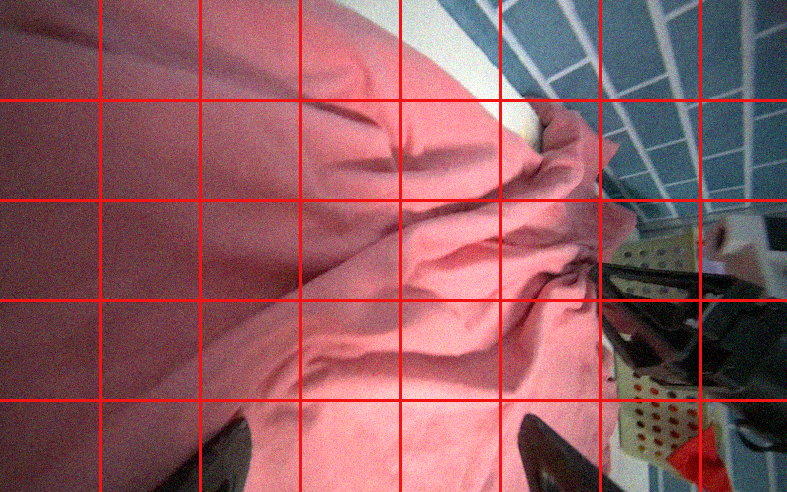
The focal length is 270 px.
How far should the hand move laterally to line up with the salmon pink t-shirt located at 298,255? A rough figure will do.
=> Probably 3 centimetres left.
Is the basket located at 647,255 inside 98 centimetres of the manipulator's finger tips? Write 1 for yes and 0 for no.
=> 1
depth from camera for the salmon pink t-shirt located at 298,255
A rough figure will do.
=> Estimated at 12 centimetres.
